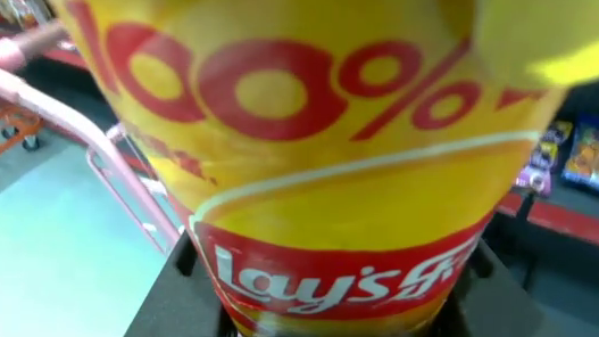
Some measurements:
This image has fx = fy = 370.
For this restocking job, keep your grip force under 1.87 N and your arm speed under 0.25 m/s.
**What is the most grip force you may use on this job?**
Under 1.87 N

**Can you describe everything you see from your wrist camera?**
A large yellow-and-red container with 'Lay's' and '100%' printed on it fills most of the view, with dark gripper parts at the bottom. A pink metal frame stands on the left over a pale floor, with something orange on wheels behind it. On the right, colourful packets sit on dark shelves with red edges.

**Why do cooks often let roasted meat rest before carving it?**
Resting helps the meat hold on to its juices when it is cut.

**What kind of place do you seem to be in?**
It looks like a shop, or a mock-up of one, with shelves and a pale floor.

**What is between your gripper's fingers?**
A yellow-and-red Lay's container

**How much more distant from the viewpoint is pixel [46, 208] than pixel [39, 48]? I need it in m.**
0.98

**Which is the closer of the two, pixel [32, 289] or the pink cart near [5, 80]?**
pink cart near [5, 80]

